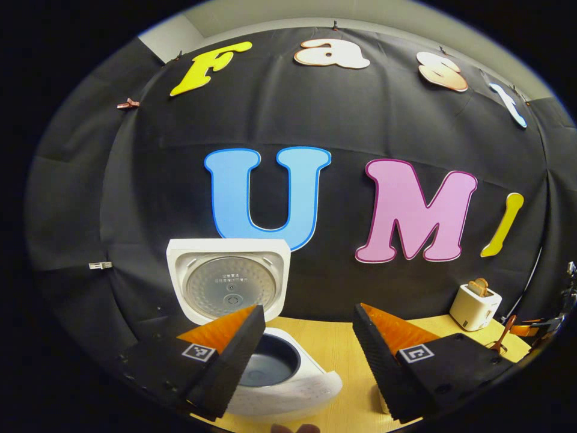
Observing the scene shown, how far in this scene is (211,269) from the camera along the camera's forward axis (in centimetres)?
32.8

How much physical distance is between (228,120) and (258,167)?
19.2 centimetres

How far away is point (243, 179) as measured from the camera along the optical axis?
482 millimetres

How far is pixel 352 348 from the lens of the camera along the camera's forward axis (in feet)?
1.46

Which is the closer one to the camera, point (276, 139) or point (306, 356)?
point (306, 356)

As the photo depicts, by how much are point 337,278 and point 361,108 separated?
531 mm

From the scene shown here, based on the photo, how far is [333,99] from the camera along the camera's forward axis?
0.41 metres

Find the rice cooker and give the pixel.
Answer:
(286,385)

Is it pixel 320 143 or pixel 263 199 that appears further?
pixel 263 199

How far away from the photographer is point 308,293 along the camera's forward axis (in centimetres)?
53.2

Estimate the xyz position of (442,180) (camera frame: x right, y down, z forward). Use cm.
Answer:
(40.2, -11.4, 37.8)

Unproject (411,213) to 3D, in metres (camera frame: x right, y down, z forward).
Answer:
(0.308, -0.009, 0.412)

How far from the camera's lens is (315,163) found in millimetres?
442

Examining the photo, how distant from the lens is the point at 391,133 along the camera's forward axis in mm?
393

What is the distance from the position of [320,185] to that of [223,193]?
257 millimetres

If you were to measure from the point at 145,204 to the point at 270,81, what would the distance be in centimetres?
61.3

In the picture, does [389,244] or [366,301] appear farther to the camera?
[366,301]

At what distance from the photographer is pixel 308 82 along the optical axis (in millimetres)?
412
